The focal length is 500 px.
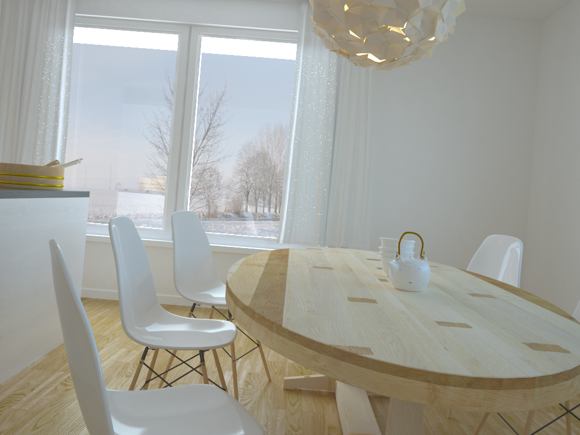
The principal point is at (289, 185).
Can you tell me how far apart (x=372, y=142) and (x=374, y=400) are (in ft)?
7.40

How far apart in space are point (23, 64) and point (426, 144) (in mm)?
3553

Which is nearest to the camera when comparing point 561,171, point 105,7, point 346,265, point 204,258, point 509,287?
point 509,287

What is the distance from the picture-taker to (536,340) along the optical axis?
4.08 ft

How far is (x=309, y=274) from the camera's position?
1997mm

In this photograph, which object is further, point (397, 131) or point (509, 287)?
point (397, 131)

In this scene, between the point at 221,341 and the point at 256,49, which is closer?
the point at 221,341

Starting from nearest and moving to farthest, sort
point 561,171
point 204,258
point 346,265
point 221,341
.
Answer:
point 221,341
point 346,265
point 204,258
point 561,171

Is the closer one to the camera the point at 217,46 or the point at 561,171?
the point at 561,171

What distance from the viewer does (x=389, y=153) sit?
435cm

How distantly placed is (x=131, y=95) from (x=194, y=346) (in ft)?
10.5

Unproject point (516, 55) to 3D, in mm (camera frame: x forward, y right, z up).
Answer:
(4355, 1966, 1130)

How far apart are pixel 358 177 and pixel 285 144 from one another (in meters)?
0.71

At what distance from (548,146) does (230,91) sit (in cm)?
271

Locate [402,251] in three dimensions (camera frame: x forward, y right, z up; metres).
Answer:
(2.07, 0.46, -0.27)

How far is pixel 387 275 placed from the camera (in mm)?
2115

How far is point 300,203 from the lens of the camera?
424 centimetres

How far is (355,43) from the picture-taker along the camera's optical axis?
76.9 inches

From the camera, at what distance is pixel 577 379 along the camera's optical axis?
42.2 inches

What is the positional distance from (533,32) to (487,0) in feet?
2.19

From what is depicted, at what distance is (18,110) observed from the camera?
14.1 ft

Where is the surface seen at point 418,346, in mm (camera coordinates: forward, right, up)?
(1111, 284, -356)

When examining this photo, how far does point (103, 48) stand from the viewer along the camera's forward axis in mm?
4485
